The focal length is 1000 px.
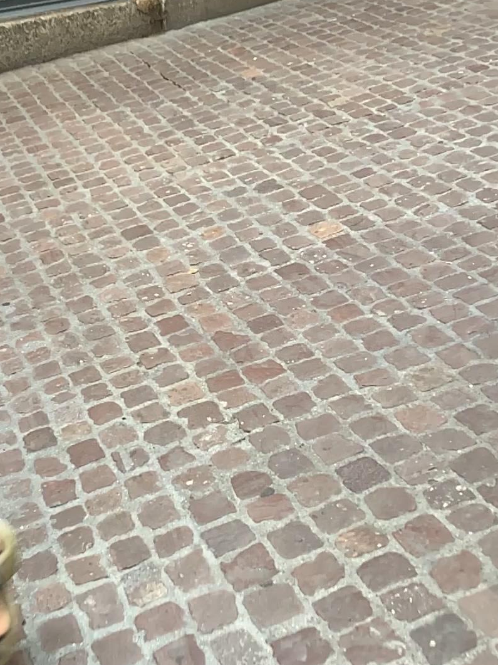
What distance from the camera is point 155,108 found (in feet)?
15.7

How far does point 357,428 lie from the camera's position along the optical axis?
233 cm

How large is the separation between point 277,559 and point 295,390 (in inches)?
24.3

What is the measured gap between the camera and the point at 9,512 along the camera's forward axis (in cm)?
224

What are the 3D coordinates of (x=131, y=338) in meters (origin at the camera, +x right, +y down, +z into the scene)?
(-0.34, 0.02, 2.87)

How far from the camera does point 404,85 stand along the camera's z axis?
4541 mm

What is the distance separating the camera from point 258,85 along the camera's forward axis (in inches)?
192

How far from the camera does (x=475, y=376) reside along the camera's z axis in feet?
8.04

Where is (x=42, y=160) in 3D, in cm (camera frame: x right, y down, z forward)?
(-90, -75, 434)

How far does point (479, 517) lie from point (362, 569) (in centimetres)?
27

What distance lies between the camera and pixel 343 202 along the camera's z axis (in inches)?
139

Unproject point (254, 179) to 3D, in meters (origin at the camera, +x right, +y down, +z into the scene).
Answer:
(0.02, -0.59, 3.85)

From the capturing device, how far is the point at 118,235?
3.56 meters

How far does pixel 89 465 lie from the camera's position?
2.35m

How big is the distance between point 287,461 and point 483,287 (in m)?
0.91
